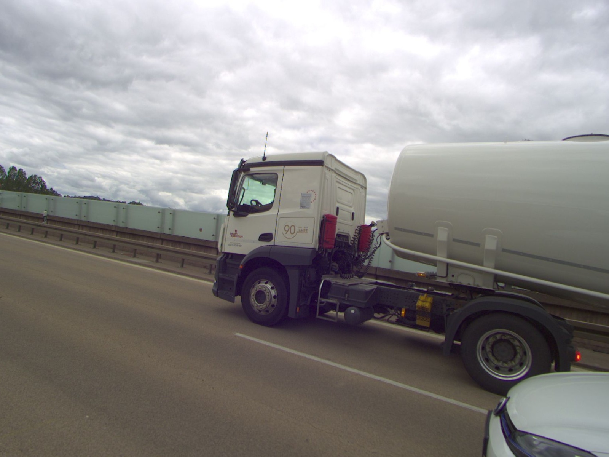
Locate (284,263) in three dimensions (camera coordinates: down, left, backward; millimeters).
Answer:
(603, 364, -6690)

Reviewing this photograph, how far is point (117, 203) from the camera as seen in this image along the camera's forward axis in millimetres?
16498

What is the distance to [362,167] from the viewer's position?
22.3ft

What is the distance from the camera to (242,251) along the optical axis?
7.02 meters

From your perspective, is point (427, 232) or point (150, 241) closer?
point (427, 232)

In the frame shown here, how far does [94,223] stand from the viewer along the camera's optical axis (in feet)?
56.4

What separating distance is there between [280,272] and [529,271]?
12.6 feet

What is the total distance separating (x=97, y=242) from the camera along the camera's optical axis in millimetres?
17051

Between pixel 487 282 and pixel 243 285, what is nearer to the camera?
pixel 487 282

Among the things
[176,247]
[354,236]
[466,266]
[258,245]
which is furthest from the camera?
[176,247]

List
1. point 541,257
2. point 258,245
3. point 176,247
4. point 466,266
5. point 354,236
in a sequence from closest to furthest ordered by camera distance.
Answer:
point 541,257 → point 466,266 → point 354,236 → point 258,245 → point 176,247

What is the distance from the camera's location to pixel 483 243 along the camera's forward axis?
528cm

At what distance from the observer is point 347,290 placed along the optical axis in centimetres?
635

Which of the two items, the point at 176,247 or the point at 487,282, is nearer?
the point at 487,282

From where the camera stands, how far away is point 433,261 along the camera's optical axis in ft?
19.6

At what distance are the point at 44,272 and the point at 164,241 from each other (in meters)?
6.39

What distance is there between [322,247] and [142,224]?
11987mm

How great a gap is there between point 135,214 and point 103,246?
2541 millimetres

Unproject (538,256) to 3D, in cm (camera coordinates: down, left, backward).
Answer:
(35, -299, -496)

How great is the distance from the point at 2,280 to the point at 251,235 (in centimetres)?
508

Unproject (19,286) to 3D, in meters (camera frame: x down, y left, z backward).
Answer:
(1.06, 5.38, -6.82)

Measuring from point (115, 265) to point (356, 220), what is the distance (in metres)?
9.15

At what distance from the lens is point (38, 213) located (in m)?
20.0
